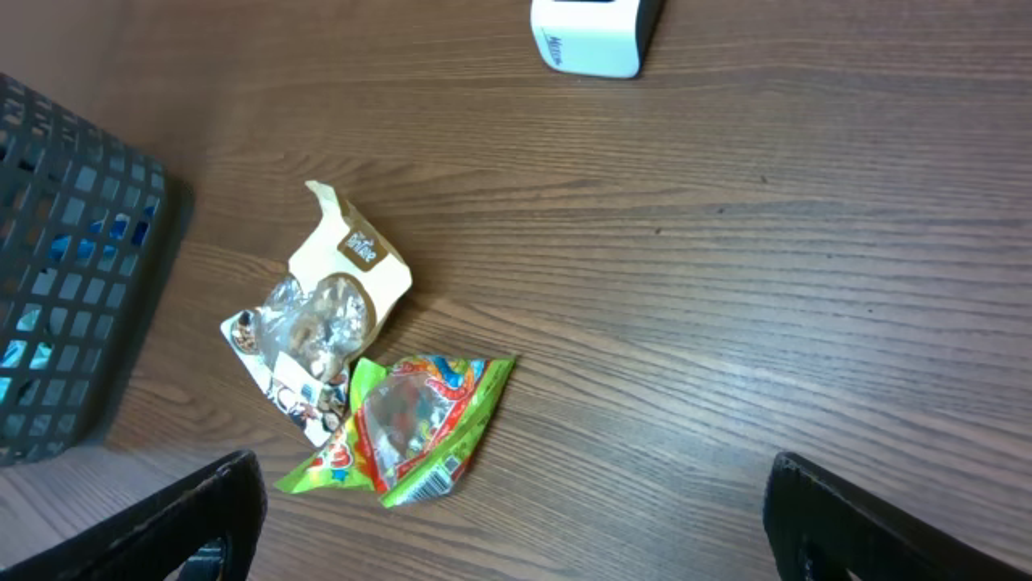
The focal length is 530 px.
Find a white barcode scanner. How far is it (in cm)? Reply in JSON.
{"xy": [592, 33], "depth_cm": 39.7}
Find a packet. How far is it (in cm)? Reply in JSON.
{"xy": [399, 451], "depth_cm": 38.2}
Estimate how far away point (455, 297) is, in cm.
45.0
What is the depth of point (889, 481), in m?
0.30
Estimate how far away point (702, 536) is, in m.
0.33
